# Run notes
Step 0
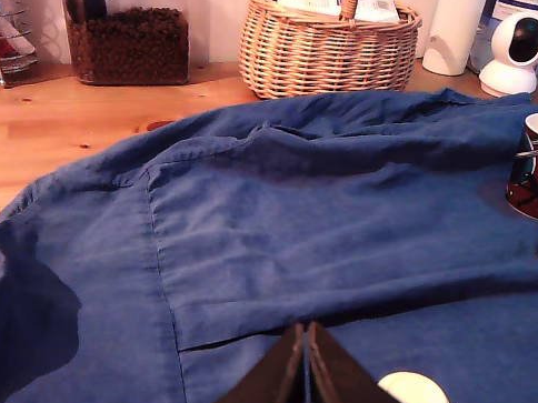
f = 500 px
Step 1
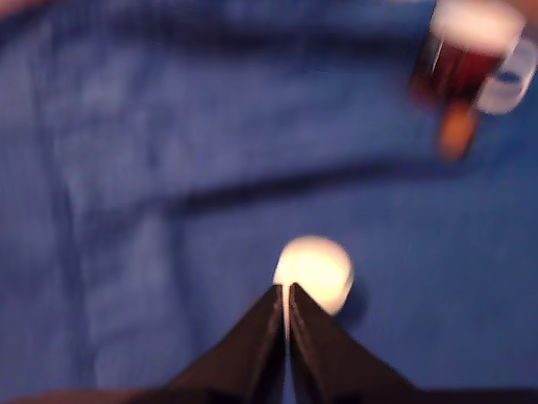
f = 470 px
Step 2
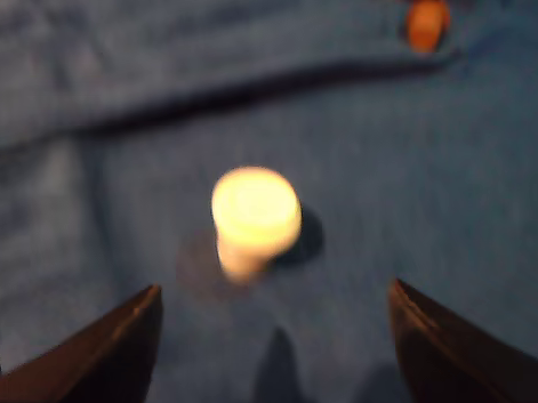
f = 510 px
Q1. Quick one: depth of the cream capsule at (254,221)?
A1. Its depth is about 19.8 cm.

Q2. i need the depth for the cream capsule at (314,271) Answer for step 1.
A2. 22.3 cm, roughly.

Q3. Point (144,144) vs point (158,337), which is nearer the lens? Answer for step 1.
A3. Pretty sure it's point (158,337).

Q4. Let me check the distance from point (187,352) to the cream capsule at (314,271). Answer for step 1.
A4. I get 7.1 cm.

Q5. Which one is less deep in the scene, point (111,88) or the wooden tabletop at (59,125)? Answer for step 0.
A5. The nearer one is the wooden tabletop at (59,125).

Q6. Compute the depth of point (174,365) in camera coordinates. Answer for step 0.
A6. 27.7 cm, roughly.

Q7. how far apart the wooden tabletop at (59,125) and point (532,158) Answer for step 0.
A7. Roughly 46.2 cm in a straight line.

